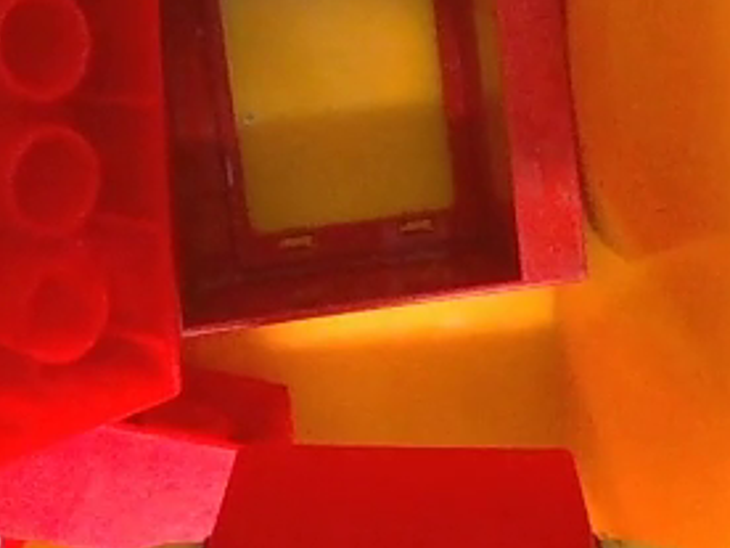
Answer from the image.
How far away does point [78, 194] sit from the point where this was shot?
About 125 millimetres

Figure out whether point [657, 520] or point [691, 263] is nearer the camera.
Point [691, 263]

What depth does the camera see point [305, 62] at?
About 166 millimetres

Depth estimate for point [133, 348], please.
About 135 millimetres

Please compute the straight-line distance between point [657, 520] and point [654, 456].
About 9 millimetres

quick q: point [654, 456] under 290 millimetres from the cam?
Yes

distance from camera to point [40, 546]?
About 151 millimetres

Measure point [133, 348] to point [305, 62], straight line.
About 58 millimetres

